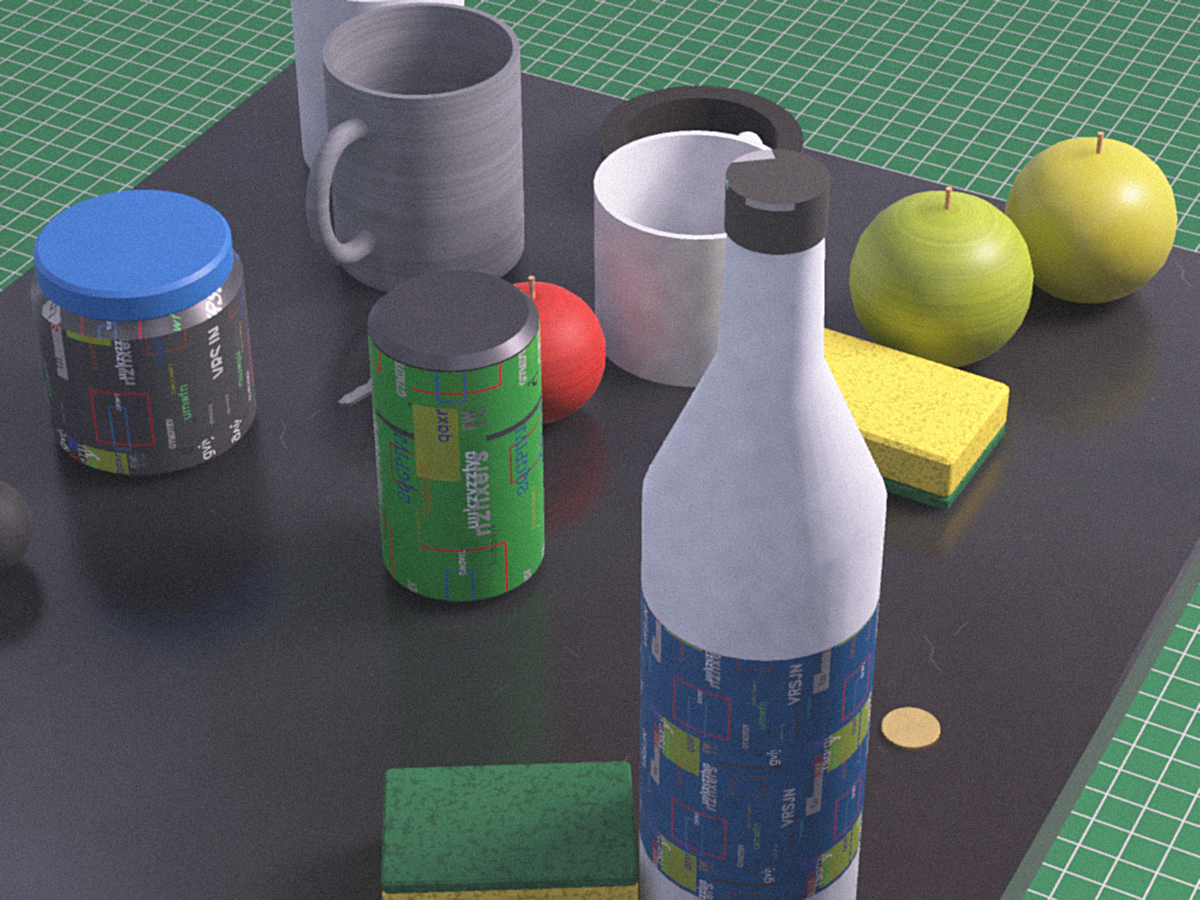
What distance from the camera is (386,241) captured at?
4.100 ft

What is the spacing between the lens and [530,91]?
1.416 metres

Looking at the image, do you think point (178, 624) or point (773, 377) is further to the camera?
point (178, 624)

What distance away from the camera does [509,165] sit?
1249mm

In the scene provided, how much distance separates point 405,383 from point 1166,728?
4.402 ft

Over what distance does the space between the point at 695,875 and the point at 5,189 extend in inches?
84.50

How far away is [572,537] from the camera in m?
1.122

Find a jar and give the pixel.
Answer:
(143, 333)

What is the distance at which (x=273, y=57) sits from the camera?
3.125 metres

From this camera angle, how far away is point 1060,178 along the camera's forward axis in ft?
4.000

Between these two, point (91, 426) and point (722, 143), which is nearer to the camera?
point (91, 426)

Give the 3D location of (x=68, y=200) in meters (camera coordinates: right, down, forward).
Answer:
(-0.565, -0.265, 2.880)

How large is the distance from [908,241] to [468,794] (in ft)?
1.165

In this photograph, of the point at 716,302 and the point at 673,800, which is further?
the point at 716,302

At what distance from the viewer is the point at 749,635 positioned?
831 mm

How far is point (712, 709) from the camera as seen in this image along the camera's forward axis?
853mm

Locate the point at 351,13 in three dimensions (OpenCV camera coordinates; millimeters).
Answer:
(-117, -206, 1279)

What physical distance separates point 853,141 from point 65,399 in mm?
1928

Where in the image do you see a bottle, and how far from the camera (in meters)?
(760, 581), 0.817 meters
